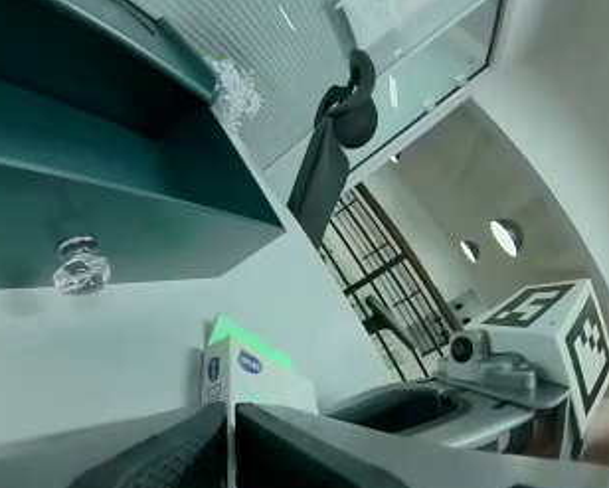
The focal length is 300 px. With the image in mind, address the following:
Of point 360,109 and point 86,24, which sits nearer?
point 86,24

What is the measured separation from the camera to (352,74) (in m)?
0.656

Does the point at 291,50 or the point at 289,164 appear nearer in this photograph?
the point at 291,50

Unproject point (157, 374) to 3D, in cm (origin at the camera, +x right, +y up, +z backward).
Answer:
(-5.9, -5.5, -10.6)

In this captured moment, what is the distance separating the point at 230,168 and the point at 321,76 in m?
1.250

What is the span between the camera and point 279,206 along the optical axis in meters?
0.492

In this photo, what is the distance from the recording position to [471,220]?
2845 mm

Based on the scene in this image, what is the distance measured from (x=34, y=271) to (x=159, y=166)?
14.7 centimetres

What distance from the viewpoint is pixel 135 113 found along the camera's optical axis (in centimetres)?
18.1

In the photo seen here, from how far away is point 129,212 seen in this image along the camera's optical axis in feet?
0.260

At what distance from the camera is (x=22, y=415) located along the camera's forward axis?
0.052 m

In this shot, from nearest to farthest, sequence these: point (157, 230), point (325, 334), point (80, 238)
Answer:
point (80, 238)
point (157, 230)
point (325, 334)

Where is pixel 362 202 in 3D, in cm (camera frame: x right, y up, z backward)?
(56.8, 40.0, -294.5)

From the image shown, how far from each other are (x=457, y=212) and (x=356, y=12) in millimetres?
2332

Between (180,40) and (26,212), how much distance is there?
241mm

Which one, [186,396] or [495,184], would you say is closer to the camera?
[186,396]

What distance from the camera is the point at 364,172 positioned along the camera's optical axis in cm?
247.1

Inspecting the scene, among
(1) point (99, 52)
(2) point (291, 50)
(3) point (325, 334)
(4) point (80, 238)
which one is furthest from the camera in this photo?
(2) point (291, 50)

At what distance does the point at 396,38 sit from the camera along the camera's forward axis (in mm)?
1285

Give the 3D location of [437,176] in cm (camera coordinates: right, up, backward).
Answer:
(133.1, 66.0, -294.8)

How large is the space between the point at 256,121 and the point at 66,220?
4.238 feet

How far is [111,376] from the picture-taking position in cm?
8.7

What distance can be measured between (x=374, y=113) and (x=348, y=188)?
176.4cm
